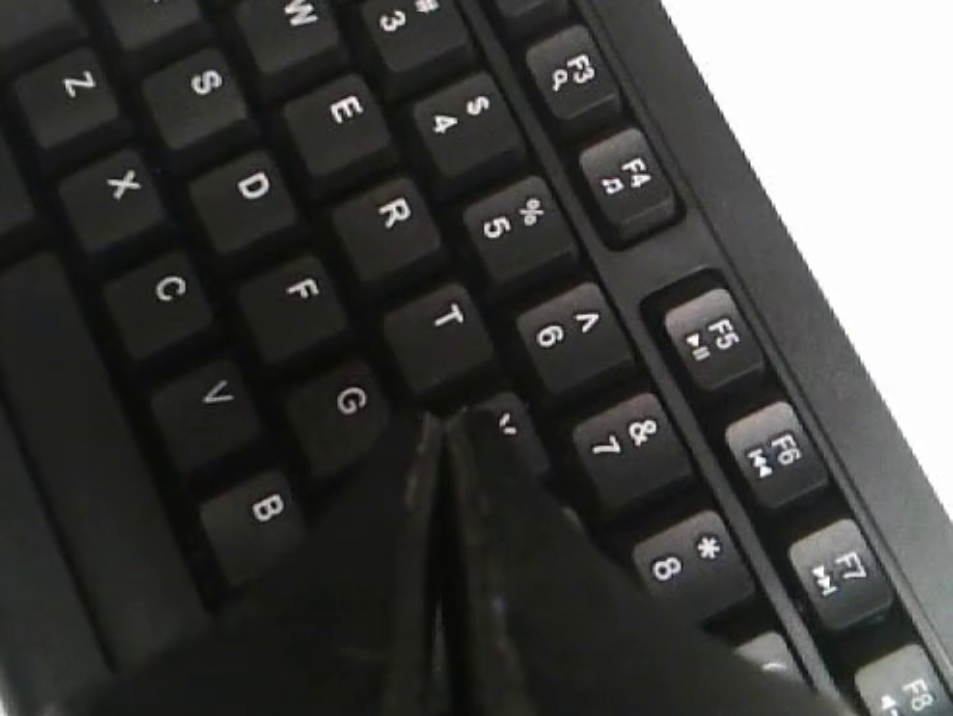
Distance from the claw tips to the keyboard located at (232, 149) is estimated at 7 centimetres.
